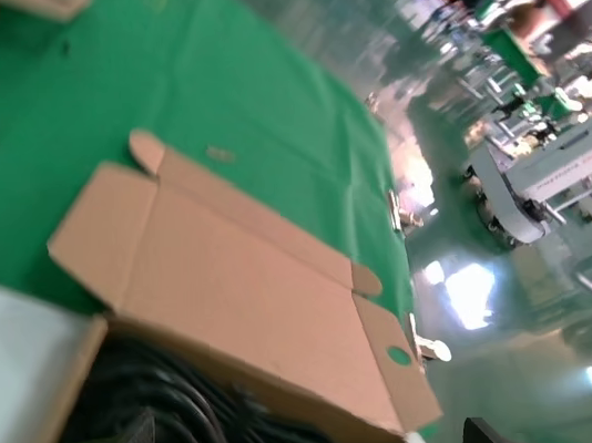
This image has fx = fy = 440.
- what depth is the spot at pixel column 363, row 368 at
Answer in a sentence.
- The spot at pixel column 363, row 368 has a depth from the camera of 36.2 centimeters.
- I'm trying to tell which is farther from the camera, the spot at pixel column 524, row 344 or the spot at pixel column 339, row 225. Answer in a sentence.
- Given the spot at pixel column 524, row 344 and the spot at pixel column 339, row 225, the farther one from the lens is the spot at pixel column 524, row 344.
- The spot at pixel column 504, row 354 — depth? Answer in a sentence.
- The spot at pixel column 504, row 354 lies at roughly 256.6 centimeters from the camera.
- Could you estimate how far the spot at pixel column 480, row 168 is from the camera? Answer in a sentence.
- The camera sees the spot at pixel column 480, row 168 at a depth of 343.8 centimeters.
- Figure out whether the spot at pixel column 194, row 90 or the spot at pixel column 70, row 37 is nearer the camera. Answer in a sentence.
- Comparing how far the spot at pixel column 70, row 37 and the spot at pixel column 194, row 90 are from the camera, the nearer is the spot at pixel column 70, row 37.
